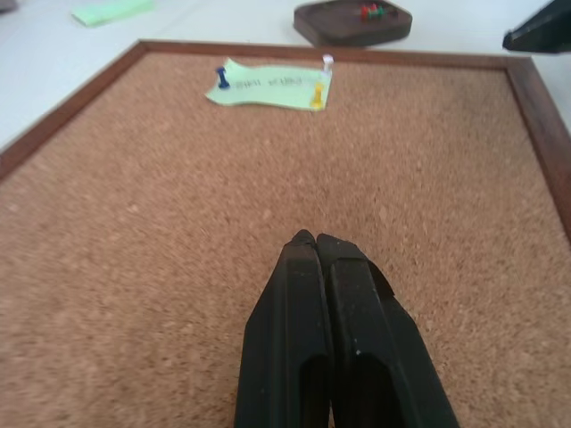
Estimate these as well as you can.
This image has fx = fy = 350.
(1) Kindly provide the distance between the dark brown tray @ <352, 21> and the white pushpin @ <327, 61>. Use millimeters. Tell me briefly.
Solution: That's roughly 98 millimetres.
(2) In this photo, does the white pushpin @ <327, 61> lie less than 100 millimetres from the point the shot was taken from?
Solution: no
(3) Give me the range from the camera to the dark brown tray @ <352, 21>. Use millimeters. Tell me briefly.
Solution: I'd say 295 millimetres.
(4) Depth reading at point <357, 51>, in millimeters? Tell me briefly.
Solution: Depth: 251 millimetres.
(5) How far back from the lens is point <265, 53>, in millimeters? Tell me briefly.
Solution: About 259 millimetres from the camera.
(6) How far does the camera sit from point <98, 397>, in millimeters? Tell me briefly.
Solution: It's 103 millimetres away.
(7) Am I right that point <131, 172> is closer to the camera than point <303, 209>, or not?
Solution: no
